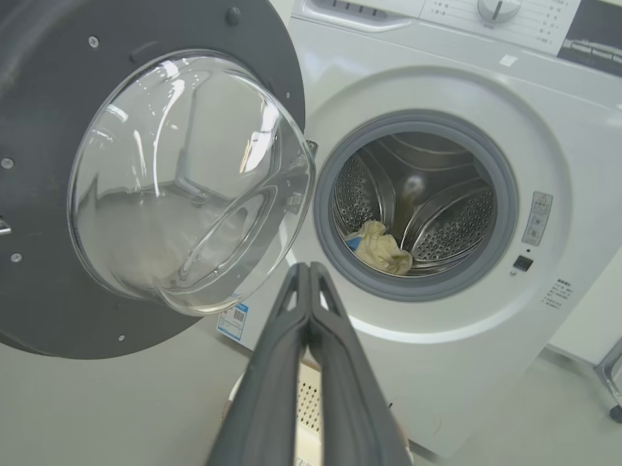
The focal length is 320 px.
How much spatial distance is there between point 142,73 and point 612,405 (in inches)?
63.39

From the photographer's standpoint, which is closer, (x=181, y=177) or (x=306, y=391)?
(x=181, y=177)

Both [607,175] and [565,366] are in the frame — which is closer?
[607,175]

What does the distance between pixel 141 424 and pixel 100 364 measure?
168 millimetres

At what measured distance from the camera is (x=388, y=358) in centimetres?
63.1

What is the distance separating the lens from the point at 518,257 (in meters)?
0.51

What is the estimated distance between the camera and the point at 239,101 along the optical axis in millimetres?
309

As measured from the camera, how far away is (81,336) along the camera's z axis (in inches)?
12.60

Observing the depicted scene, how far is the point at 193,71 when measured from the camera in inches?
10.88

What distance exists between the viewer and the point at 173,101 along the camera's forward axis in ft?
0.89

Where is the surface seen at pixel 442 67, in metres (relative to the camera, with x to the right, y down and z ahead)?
(0.192, -0.240, 0.451)

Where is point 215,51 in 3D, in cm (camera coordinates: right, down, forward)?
(-9.2, -17.5, 29.7)

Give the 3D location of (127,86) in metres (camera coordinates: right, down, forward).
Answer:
(-0.145, -0.116, 0.242)

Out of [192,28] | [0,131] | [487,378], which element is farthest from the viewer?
[487,378]

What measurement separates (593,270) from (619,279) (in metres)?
0.84

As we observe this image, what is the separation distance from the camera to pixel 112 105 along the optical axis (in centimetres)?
23.9

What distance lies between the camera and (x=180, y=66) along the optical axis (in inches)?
10.54

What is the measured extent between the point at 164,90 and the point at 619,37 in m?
0.54

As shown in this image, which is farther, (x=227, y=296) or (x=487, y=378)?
(x=487, y=378)

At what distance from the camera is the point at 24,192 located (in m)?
0.22

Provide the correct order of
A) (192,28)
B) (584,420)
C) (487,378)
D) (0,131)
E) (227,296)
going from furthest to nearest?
(584,420) > (487,378) > (227,296) > (192,28) > (0,131)

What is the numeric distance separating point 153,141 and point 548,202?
20.89 inches

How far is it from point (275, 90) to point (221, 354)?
24.65 inches
